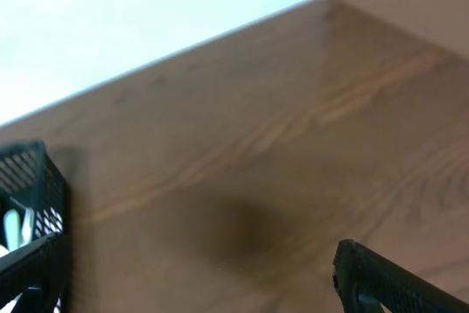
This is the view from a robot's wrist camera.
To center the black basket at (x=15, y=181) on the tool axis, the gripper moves 289 mm to the left and 145 mm down.
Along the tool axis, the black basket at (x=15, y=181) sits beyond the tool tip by 303 mm.
